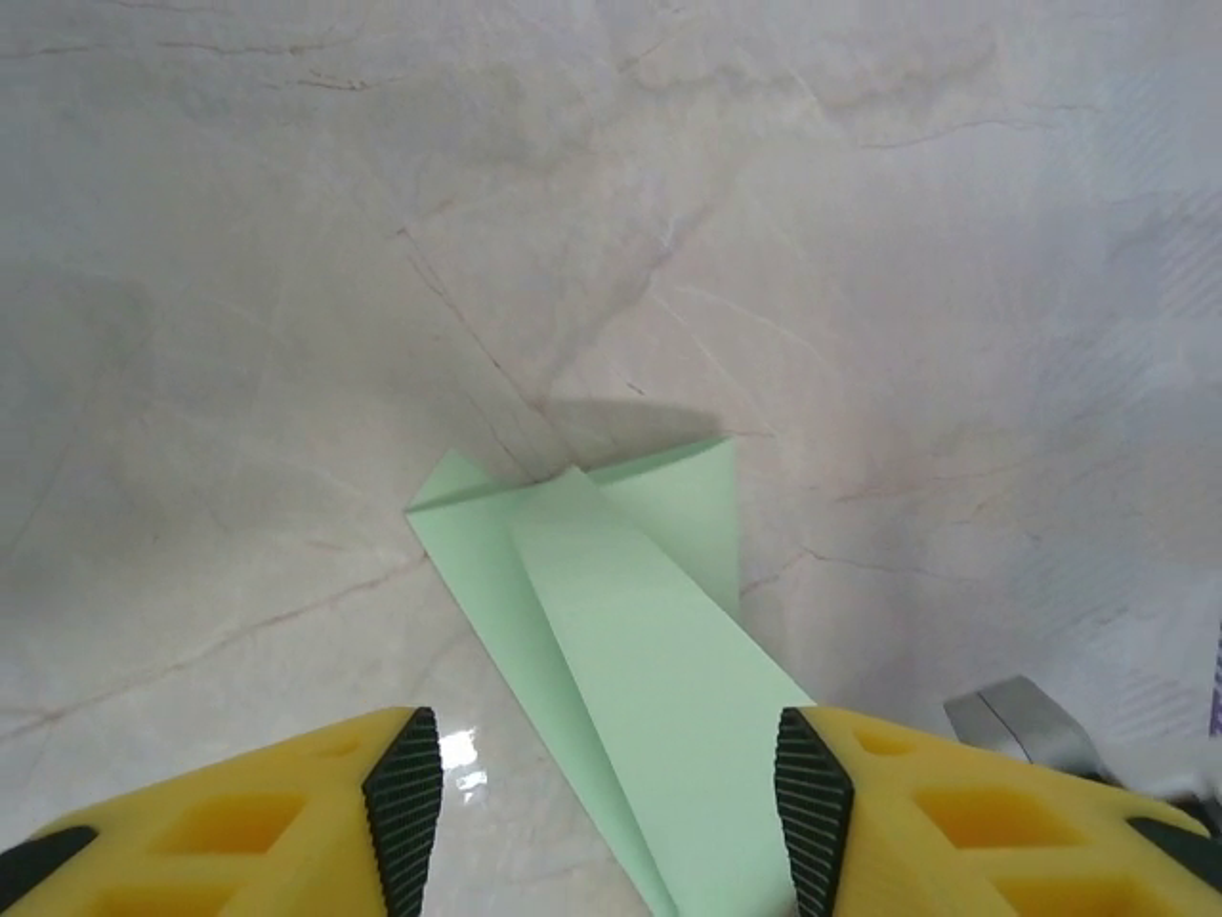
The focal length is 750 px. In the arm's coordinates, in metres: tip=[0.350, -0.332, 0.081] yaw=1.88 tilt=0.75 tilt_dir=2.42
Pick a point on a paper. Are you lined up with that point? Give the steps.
Paper: pixel (545, 568)
Where the gripper would land if lowered straight down: (404, 626)
Gap right in the picture: about 0.030 m
Gap up in the picture: about 0.007 m
Picture right, in the arm's axes = (cos(yaw), sin(yaw)) = (cos(1.88), sin(1.88)) = (-0.304, 0.953)
Picture up, in the arm's axes = (-sin(yaw), cos(yaw)) = (-0.953, -0.304)
Move = gap right * picture right + gap up * picture up = 0.030 * (-0.304, 0.953) + 0.007 * (-0.953, -0.304) = (-0.016, 0.026) m
Goal = tip + move = (0.350, -0.332) + (-0.016, 0.026) = (0.334, -0.306) m
Length of the move = sqrt((-0.016)^2 + 0.026^2) = 0.031 m
Lined up (within 0.02 m)? 0.031 >= 0.02, so no
